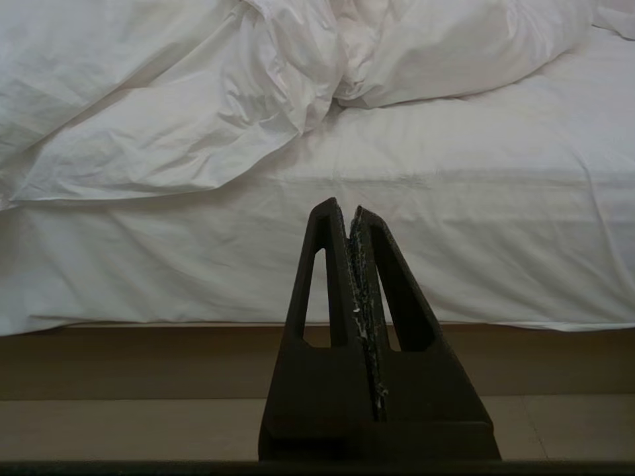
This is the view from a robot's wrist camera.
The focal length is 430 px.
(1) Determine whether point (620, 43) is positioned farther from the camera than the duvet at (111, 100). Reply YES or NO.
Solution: YES
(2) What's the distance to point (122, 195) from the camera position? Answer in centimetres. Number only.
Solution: 48.2
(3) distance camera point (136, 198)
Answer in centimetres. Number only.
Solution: 48.2
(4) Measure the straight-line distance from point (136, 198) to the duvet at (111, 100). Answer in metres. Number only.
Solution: 0.121
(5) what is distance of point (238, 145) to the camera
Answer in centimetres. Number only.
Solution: 47.4
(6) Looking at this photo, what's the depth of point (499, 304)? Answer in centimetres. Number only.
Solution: 56.7
